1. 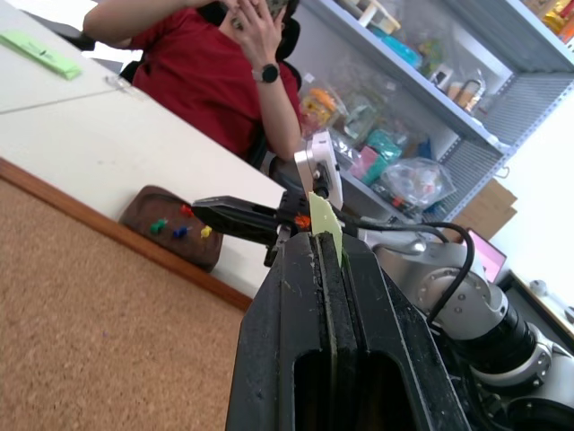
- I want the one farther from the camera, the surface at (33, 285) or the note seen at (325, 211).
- the surface at (33, 285)
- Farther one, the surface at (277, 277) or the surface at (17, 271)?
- the surface at (17, 271)
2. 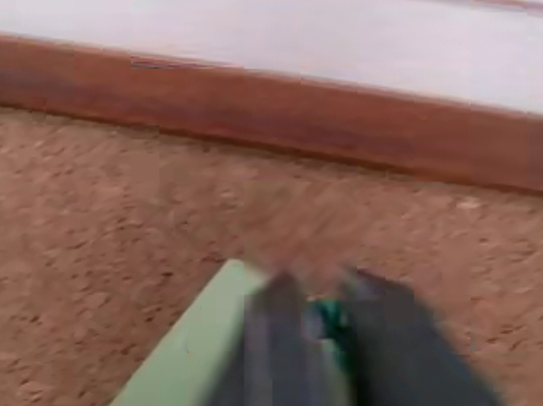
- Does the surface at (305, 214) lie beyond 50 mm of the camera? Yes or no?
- yes
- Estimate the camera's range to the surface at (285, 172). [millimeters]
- 131 mm
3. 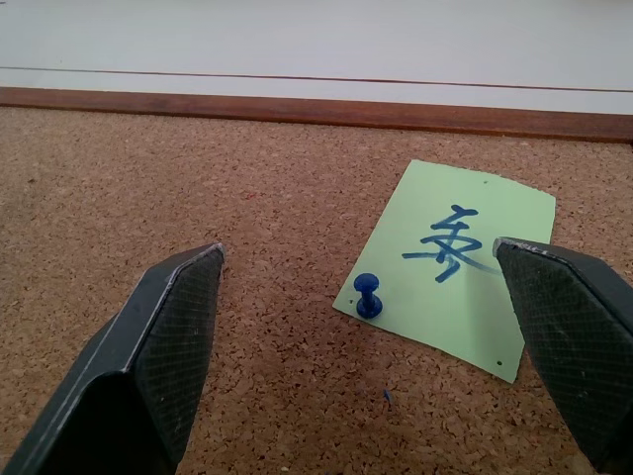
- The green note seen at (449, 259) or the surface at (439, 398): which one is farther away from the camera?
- the green note seen at (449, 259)
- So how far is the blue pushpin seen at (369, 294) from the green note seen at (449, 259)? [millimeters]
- 32 mm
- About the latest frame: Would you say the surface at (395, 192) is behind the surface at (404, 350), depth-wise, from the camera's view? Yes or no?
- yes
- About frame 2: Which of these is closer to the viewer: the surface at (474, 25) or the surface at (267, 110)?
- the surface at (267, 110)
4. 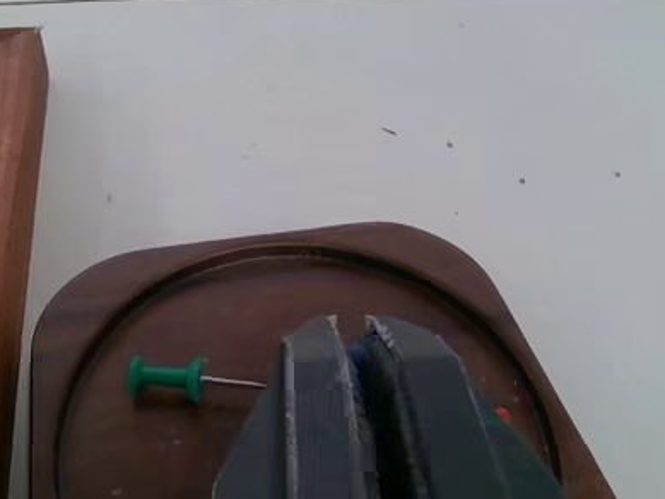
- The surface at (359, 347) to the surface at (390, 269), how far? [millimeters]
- 55 mm
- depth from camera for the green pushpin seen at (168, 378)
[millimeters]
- 114 mm
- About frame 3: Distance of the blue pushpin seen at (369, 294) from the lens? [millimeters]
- 107 mm
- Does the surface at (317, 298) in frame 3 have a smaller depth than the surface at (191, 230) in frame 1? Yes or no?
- yes
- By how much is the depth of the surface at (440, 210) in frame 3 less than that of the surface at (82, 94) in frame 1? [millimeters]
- 323 mm
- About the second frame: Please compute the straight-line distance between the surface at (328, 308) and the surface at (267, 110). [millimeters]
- 55 mm
